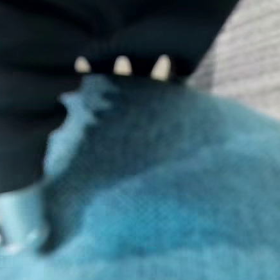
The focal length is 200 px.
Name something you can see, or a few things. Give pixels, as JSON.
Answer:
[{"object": "cushion", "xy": [188, 201]}]

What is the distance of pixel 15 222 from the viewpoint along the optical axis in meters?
0.07

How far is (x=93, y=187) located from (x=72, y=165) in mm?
18

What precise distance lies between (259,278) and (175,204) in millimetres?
37

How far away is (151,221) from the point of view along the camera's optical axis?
0.08 m

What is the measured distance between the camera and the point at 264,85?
0.34 metres

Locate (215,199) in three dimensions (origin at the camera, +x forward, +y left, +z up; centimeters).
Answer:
(8.8, -3.2, -2.6)

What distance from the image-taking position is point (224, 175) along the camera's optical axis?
9.6cm

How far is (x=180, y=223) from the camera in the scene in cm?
8.3

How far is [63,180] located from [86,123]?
3.7 centimetres

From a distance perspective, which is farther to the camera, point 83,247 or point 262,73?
point 262,73

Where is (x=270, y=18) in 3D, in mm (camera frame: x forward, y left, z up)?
(359, -212, 197)

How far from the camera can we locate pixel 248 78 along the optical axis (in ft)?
1.17

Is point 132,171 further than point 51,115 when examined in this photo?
Yes

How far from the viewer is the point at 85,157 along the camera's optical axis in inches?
4.11

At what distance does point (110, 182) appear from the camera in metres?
0.10

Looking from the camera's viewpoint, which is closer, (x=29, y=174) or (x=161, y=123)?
(x=29, y=174)

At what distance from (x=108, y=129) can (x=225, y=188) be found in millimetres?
66
